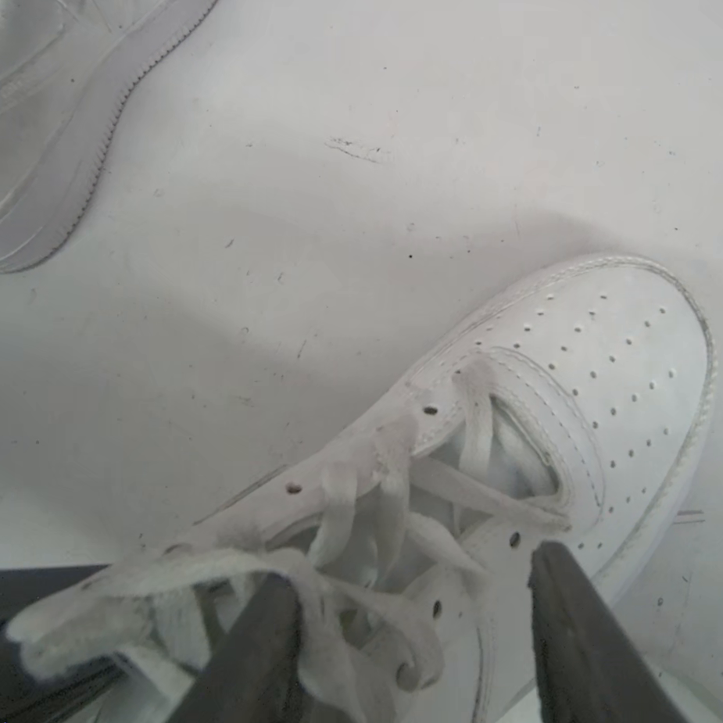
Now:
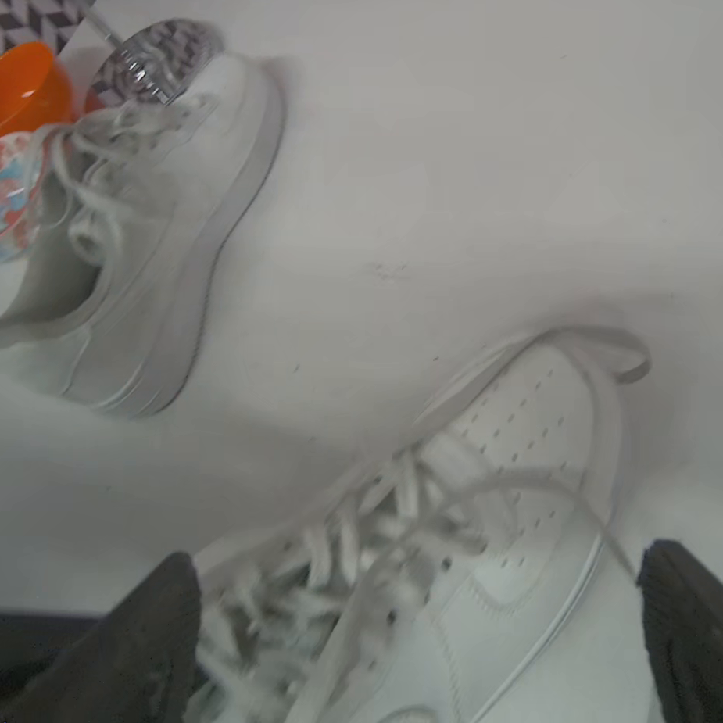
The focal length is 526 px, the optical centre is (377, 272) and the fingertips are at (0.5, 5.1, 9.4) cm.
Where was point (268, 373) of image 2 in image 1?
[189, 244]
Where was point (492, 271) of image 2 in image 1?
[482, 168]
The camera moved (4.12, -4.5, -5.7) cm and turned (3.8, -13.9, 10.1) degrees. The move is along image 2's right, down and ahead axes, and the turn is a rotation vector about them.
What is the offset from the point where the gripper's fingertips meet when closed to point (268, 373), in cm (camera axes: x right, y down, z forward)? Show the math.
Same point in image 1: (189, 244)
Lens distortion: small, but non-square pixels can throw off triangulation
Depth ≈ 33.2 cm
Right of the camera ≈ -6.9 cm
Down from the camera ≈ 5.9 cm
Offset = (right, down, depth) − fingertips = (-6.9, 5.9, 33.2) − (0.5, 5.1, 9.4) = (-7.4, 0.8, 23.8) cm
Is that point where the fingertips would close? no
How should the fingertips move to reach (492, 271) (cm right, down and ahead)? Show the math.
Same point in image 1: (482, 168)
Lens distortion: small
With the camera's turn undone = (482, 168) rotated by (-3.8, 13.9, -10.1) degrees = (602, 168)
Parallax in x = 602 − 492 = 110 px
Pixels from centre = 602 − 377 = 225 px
Depth = (focal length × move right − pixels from centre × move ahead) ÷ parallax = (526 × 4.12 − 225 × (-5.7)) ÷ 110 = (2167.12 − (-1282.5)) ÷ 110 = 3449.62 ÷ 110 = 31.4 cm
Right of the camera = (x − centre x) × depth ÷ focal length = (492 − 377) × 31.4 ÷ 526 = 6.9 cm
Down from the camera = (y − centre y) × depth ÷ focal length = (271 − 272) × 31.4 ÷ 526 = -0.1 cm
Offset = (right, down, depth) − fingertips = (6.9, -0.1, 31.4) − (0.5, 5.1, 9.4) = (6.4, -5.2, 22.0) cm
Is that point where the fingertips would close? no
